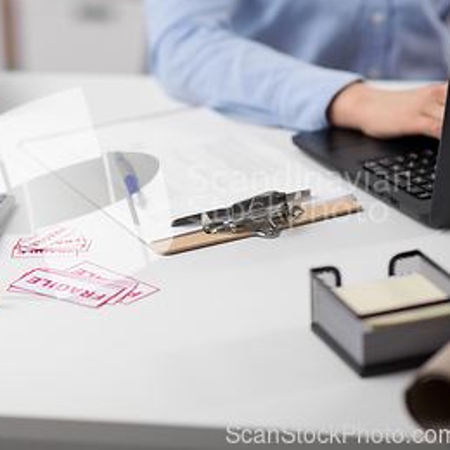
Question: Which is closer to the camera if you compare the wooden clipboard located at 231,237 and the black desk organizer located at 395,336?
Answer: black desk organizer

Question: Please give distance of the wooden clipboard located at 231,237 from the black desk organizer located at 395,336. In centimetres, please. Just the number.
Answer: 26.7

